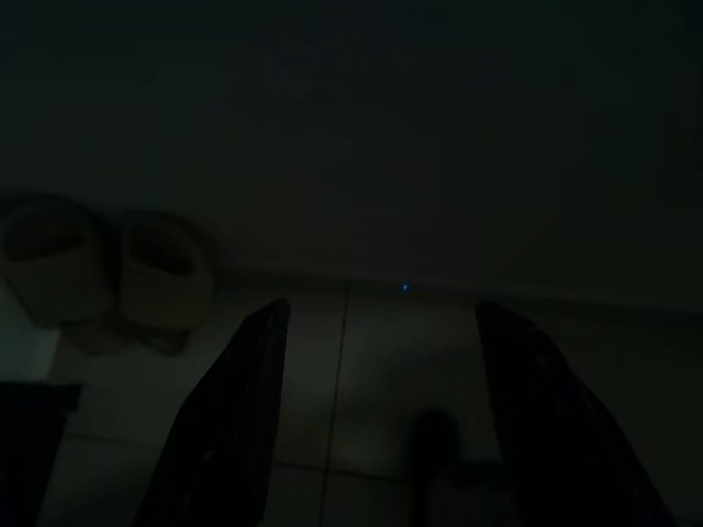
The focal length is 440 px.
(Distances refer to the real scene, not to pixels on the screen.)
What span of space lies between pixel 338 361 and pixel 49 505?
439 mm

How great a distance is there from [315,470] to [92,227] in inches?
16.57

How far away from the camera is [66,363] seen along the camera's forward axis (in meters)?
0.598

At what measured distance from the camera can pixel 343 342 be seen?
653 mm

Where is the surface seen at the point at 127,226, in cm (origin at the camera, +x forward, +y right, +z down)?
(49.2, -25.2, -4.4)

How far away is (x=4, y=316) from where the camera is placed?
0.514 meters

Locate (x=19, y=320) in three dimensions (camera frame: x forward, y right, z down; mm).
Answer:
(528, -404, 66)

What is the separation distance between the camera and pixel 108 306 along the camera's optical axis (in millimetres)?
548

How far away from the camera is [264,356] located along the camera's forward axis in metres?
0.085

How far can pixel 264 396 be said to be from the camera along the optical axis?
85 mm

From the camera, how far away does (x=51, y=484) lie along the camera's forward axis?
0.601 meters

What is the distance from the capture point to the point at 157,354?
64.0 cm

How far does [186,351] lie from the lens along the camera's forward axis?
64.0 centimetres

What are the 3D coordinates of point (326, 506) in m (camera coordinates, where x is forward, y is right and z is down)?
(0.591, -0.034, 0.325)

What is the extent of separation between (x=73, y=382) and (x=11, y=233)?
25.5 cm

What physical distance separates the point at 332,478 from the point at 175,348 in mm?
289
